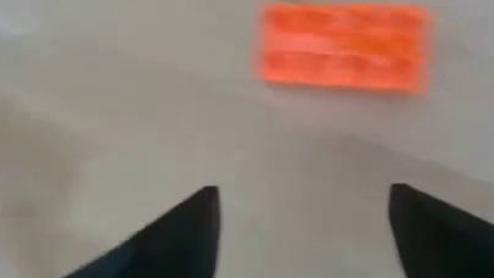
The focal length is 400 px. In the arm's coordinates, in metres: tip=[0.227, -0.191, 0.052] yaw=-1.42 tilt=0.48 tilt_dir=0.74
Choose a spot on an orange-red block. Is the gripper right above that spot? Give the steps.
Orange-red block: pixel (343, 46)
Spot straight below the gripper: (335, 183)
Error right in the image ≈ 0.005 m
Error up in the image ≈ 0.054 m
Image right, in the arm's axes = (cos(yaw), sin(yaw)) = (cos(-1.42), sin(-1.42)) = (0.150, -0.989)
Image up, in the arm's axes = (-sin(yaw), cos(yaw)) = (0.989, 0.150)
Move = error right × image right + error up × image up = 0.005 × (0.150, -0.989) + 0.054 × (0.989, 0.150) = (0.054, 0.003) m
Target = tip + move = (0.227, -0.191) + (0.054, 0.003) = (0.281, -0.188) m
Length of the move = √(0.054² + 0.003²) = 0.054 m
Lined up (within 0.02 m)? 0.054 ≥ 0.02, so no
